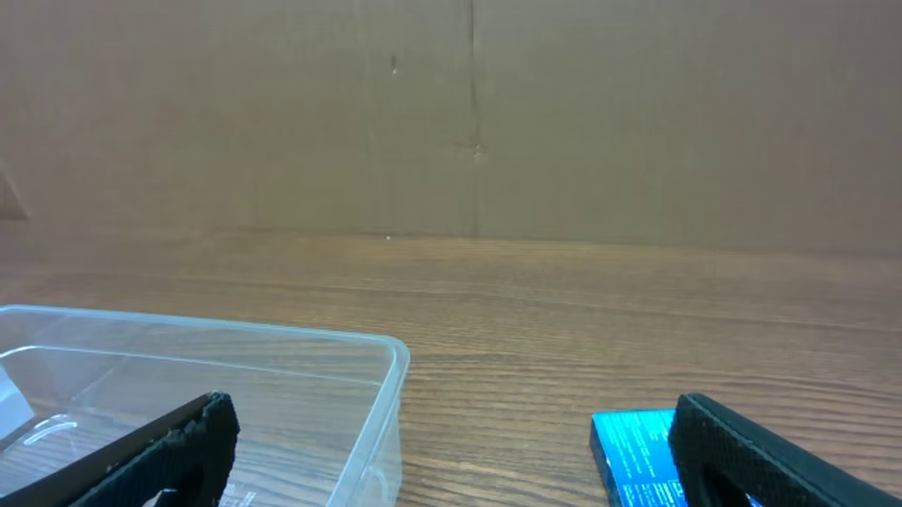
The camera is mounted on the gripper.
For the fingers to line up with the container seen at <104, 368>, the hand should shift 0.249 meters to the left.
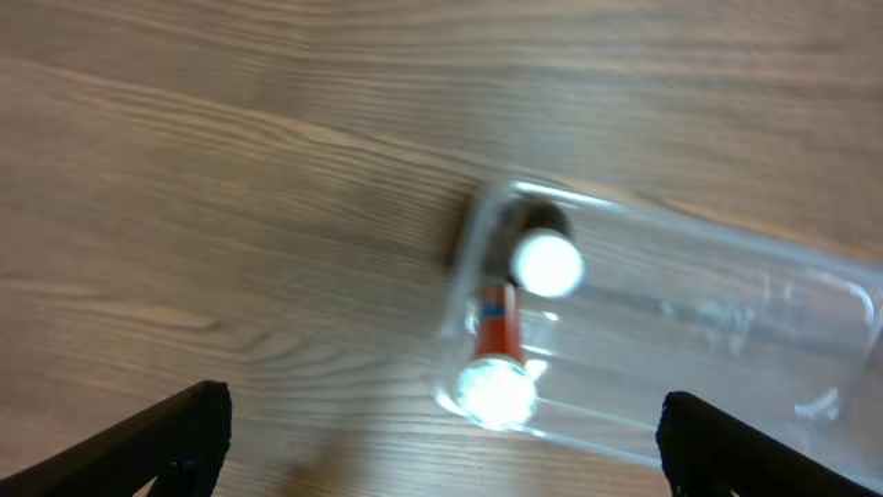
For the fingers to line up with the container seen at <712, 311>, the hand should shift 0.196 meters to the right.
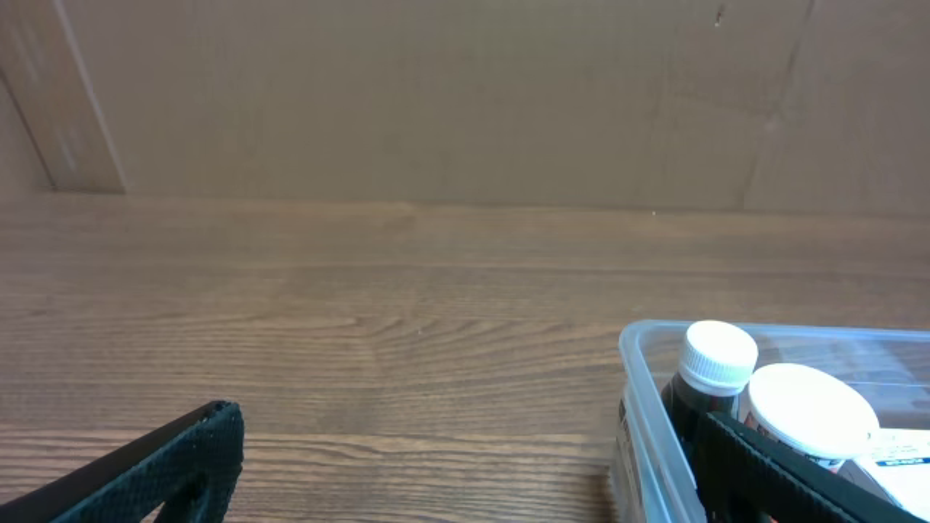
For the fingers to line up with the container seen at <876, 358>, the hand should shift 0.217 meters to the right.
